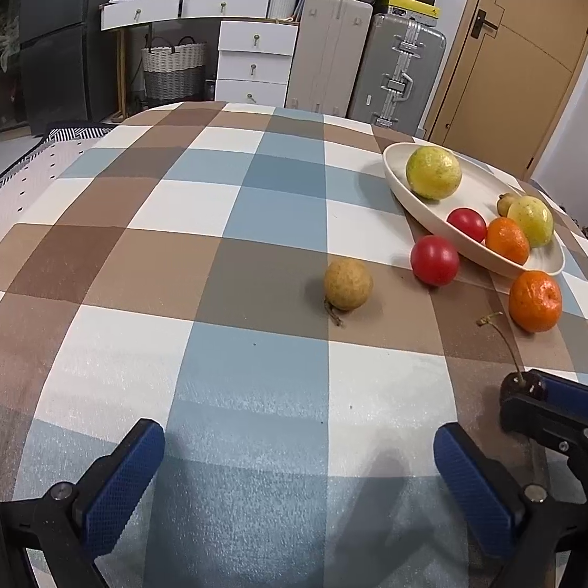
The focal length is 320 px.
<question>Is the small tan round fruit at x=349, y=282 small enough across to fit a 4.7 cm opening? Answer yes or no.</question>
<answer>Yes.</answer>
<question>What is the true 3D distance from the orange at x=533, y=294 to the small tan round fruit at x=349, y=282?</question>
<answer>Looks like 12.7 cm.</answer>
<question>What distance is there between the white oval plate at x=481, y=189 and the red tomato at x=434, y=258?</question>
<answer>Best guess: 21.5 cm.</answer>
